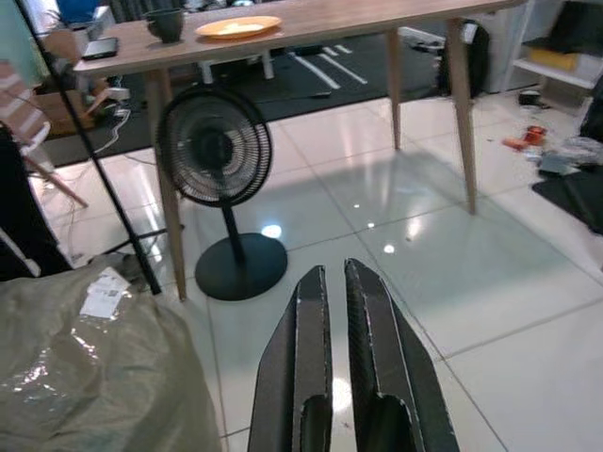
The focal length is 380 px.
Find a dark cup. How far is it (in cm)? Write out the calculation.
Position in the image: (170, 24)
Edges: (148, 26), (183, 26)
Size in pixels = 183 - 148 = 35 px
True size: about 7.6 cm
Depth = focal length * true size / size in pixels = 380 * 7.6 / 35 = 82.5 cm
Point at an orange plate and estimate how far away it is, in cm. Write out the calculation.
Position in the image: (237, 25)
Edges: (197, 33), (279, 22)
Size in pixels = sqrt((279 - 197)^2 + (33 - 22)^2) = 83 px
True size: about 19.0 cm
Depth = focal length * true size / size in pixels = 380 * 19.0 / 83 = 87.0 cm
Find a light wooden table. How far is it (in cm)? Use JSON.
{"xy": [396, 14], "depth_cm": 89.7}
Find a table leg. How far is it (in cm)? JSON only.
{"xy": [168, 189], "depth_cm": 96.6}
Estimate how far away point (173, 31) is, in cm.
87.1
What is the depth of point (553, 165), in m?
1.417
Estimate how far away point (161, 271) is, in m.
1.209
